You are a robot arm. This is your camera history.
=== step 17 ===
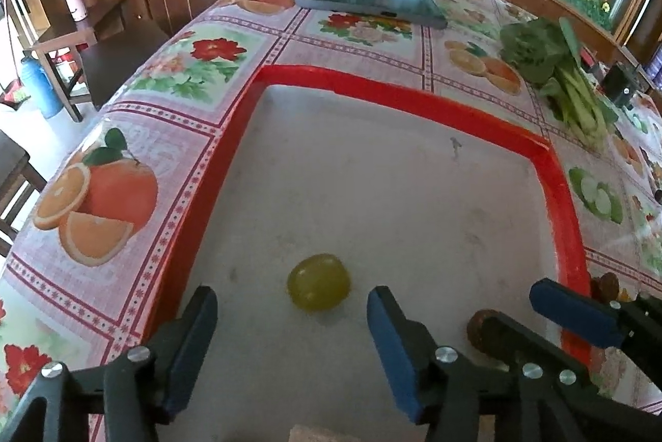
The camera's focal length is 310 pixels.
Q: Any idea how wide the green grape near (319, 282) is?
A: Around 0.027 m.
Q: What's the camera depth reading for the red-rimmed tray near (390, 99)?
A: Around 0.168 m.
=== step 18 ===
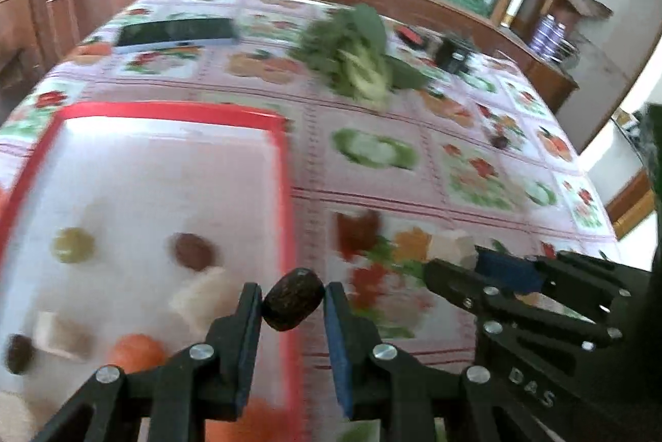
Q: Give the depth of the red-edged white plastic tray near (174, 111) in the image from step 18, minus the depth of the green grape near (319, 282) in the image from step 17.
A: 0.111 m.
